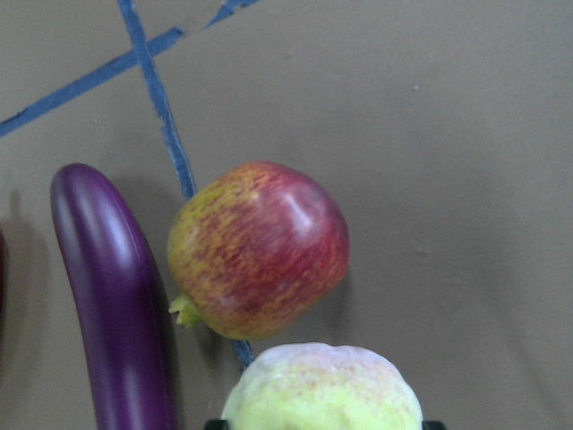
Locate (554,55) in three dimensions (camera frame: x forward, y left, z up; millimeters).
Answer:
(197, -128, 76)

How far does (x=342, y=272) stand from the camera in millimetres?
179

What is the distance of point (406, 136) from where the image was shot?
212 mm

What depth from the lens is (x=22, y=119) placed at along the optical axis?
26.6 centimetres

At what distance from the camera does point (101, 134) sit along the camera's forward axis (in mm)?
253

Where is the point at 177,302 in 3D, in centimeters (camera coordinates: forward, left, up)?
(19.2, 5.1, -4.1)

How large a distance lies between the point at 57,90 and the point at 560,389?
1.061 feet

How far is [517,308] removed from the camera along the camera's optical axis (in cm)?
19.8

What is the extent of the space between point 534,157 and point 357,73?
0.096 metres

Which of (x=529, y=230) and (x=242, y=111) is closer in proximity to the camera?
(x=529, y=230)

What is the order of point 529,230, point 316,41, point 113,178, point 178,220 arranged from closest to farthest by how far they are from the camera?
point 178,220, point 529,230, point 316,41, point 113,178

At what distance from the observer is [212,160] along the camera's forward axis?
0.773 ft

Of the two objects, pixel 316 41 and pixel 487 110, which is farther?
pixel 316 41

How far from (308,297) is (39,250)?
191 millimetres

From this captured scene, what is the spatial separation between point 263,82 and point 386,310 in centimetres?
13.9

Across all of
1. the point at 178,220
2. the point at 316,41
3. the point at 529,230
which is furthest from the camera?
the point at 316,41

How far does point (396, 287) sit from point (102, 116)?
0.652 ft

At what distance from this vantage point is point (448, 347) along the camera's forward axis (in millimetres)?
204

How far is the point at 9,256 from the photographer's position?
0.871 feet

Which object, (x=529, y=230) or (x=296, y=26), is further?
(x=296, y=26)

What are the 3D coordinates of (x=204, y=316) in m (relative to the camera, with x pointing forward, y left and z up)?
(0.168, 0.034, -0.042)

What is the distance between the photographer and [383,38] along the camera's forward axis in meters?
0.215

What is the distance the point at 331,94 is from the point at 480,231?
10.3cm
